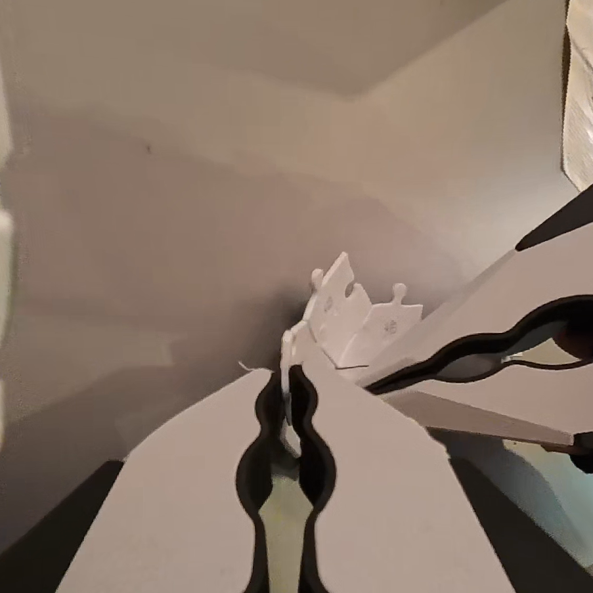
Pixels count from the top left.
For this image, determine the depth of the spot at pixel (220, 471). [inches] Roughly is fine.
=> 3 in
Is the spot at pixel (413, 490) more in the foreground than the spot at pixel (490, 272)?
A) No
B) Yes
=> B
depth check: the spot at pixel (26, 136) beyond the spot at pixel (307, 221)?
A) No
B) Yes
=> A
How far away from the viewer does the spot at pixel (307, 185) sit?
A) 7 in
B) 4 in
=> A
Say the depth of the spot at pixel (80, 12).
A) 15 in
B) 9 in
C) 6 in
D) 4 in
=> C
The spot at pixel (490, 272) to the spot at pixel (307, 221), how far, in inches? Roughly is fine.
=> 2 in
